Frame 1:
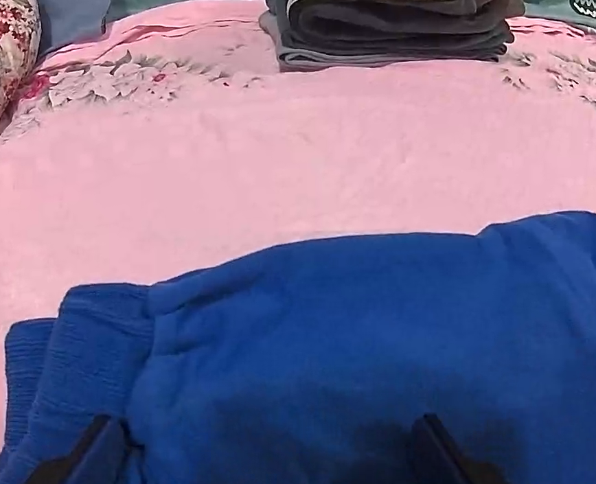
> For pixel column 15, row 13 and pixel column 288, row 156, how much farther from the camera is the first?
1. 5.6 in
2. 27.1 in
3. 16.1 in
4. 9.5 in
1
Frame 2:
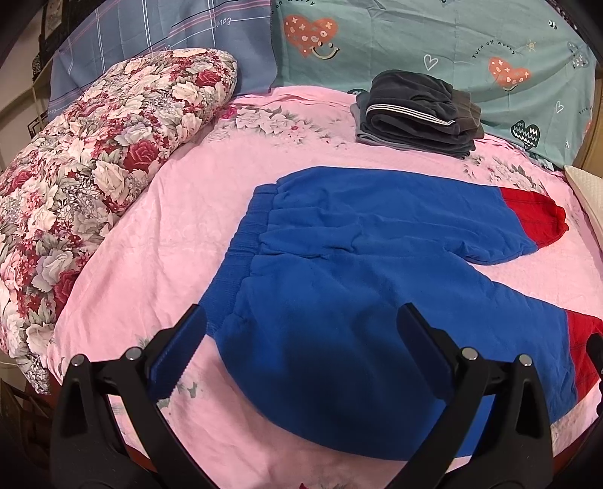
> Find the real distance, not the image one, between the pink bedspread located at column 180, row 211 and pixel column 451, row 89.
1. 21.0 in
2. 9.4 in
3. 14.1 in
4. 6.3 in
1
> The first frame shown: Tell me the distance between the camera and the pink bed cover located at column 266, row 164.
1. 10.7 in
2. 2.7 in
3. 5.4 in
1
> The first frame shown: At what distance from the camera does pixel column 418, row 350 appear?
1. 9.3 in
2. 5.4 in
2
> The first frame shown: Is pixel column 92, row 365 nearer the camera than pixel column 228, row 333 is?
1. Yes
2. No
1
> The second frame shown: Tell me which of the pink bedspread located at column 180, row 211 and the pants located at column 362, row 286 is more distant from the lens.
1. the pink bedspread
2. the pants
1
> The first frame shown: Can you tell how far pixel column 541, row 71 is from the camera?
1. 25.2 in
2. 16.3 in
2
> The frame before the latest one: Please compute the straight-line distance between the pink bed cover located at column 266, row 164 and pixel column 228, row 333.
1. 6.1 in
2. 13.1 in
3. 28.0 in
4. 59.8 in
1
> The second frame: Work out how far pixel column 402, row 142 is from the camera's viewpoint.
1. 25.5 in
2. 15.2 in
2
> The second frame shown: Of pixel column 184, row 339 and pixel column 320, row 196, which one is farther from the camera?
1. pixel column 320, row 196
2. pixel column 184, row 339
1
